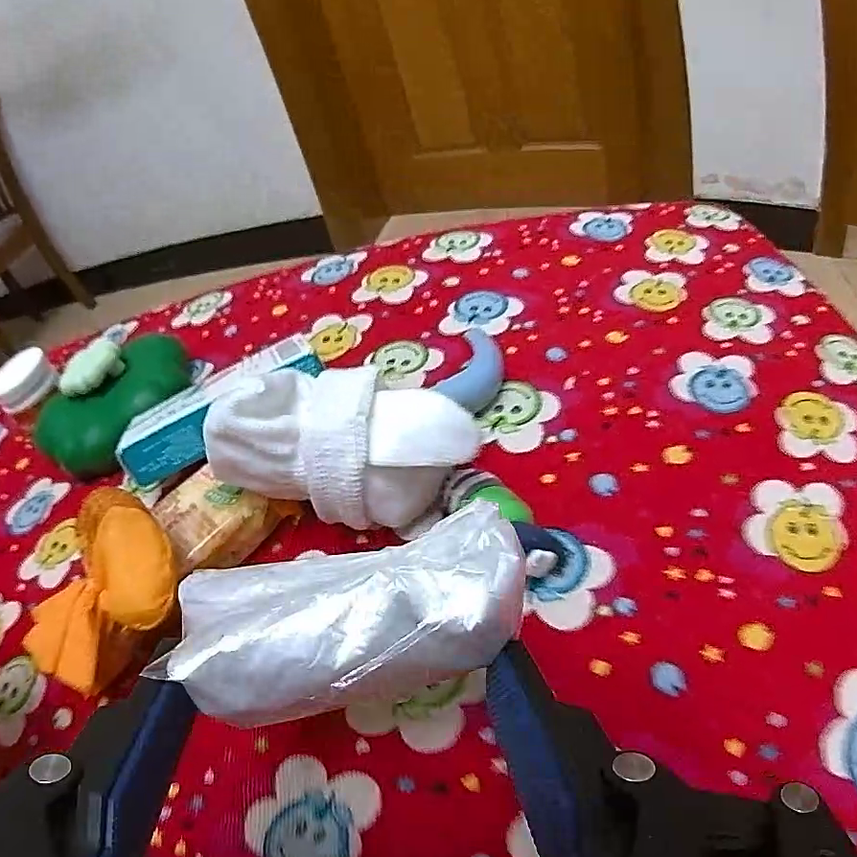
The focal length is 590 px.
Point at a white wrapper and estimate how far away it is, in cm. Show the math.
Pixel: (311, 636)
Endpoints: (318, 556), (355, 701)
Span in pixels = √((355 − 318)² + (701 − 556)²) = 150 px
Actual span ≈ 2.8 cm
Distance = focal length × actual span ÷ span in pixels = 590 × 2.8 ÷ 150 = 11.0 cm
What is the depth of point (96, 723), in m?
0.086
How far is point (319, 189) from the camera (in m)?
1.448
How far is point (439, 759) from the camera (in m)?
0.143
